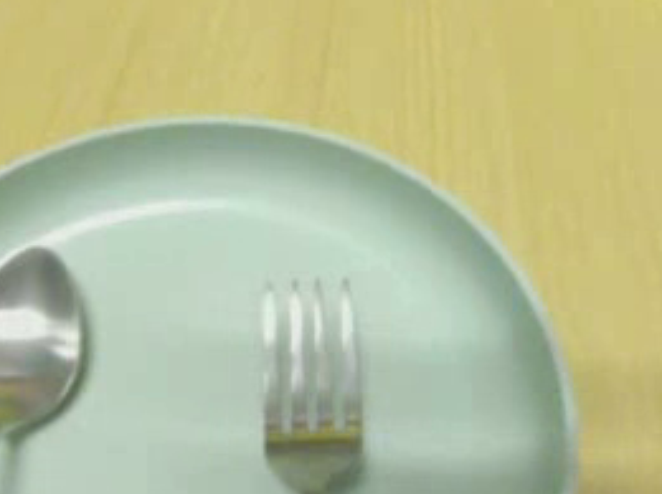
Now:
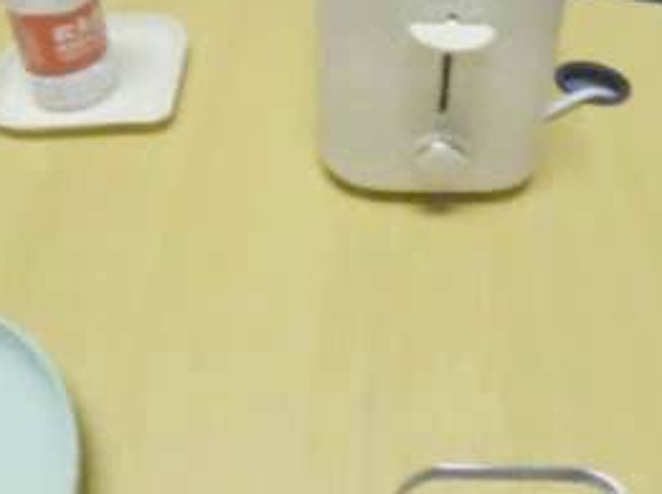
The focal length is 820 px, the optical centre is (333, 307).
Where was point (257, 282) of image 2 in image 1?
[656, 113]
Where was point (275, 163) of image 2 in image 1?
out of view
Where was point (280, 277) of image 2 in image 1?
out of view
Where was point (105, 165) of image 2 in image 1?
out of view
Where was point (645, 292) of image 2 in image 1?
out of view
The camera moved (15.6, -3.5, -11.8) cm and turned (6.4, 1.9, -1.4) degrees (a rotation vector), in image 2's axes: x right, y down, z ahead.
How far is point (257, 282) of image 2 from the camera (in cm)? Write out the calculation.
In image 1: (656, 113)
Lens distortion: too large to triangulate
Depth by eye ≈ 42.1 cm
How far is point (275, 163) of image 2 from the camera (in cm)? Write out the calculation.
In image 1: out of view, so can't triangulate
Depth by eye ≈ 48.7 cm
